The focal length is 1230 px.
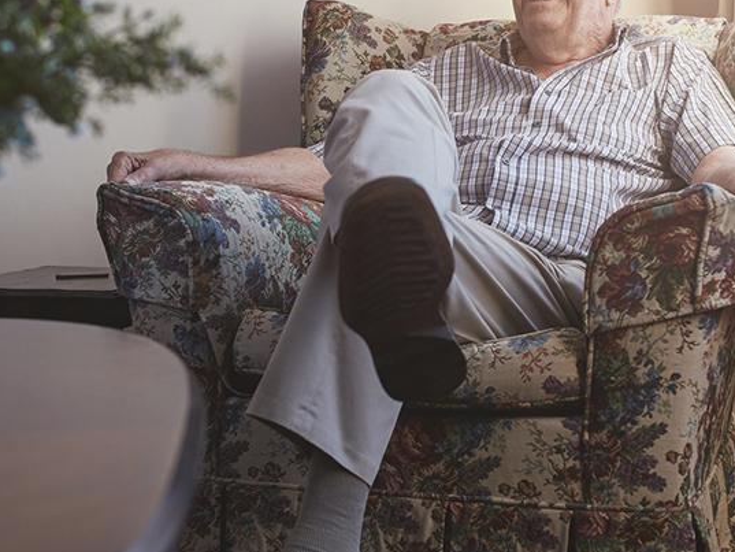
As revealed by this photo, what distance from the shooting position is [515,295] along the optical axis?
6.24 ft

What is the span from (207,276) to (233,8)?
1.17 m

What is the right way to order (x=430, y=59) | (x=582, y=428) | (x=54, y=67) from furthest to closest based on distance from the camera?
(x=430, y=59), (x=582, y=428), (x=54, y=67)

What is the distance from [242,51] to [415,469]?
4.59 ft

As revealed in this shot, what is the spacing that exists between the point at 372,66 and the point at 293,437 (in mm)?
1183

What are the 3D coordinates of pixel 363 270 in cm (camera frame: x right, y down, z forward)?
(0, -1, 150)

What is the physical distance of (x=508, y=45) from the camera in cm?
248

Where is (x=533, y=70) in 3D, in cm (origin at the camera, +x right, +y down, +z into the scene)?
(33, -41, 245)

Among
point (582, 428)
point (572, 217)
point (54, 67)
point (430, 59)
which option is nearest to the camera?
point (54, 67)

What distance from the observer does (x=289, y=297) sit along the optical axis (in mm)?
2094

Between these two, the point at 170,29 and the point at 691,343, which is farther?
the point at 691,343

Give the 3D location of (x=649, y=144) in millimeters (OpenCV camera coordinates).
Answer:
(514, -240, 2210)

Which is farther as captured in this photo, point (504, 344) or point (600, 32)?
point (600, 32)

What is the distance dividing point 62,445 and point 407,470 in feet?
3.93

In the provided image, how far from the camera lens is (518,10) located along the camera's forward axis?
244 centimetres

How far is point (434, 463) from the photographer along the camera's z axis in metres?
1.87

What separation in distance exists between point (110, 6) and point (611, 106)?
1.67 metres

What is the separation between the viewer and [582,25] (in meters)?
2.40

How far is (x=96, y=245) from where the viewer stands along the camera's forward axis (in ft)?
9.83

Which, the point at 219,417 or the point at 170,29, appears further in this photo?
the point at 219,417

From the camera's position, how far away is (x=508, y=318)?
1906 millimetres

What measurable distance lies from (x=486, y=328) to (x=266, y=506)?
0.47m

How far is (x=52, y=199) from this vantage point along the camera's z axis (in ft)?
9.71
